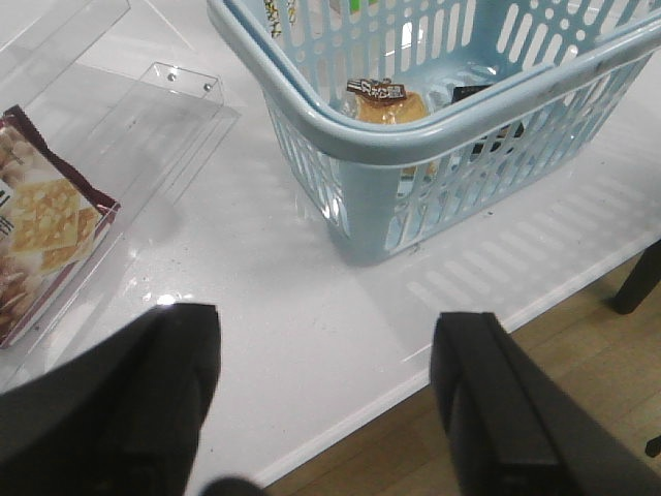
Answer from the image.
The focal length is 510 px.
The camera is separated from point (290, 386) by 371 mm.
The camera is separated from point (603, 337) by 1150 mm.
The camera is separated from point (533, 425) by 78 mm.
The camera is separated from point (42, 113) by 548 mm.
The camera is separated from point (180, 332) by 102 mm.
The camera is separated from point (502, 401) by 83 mm.
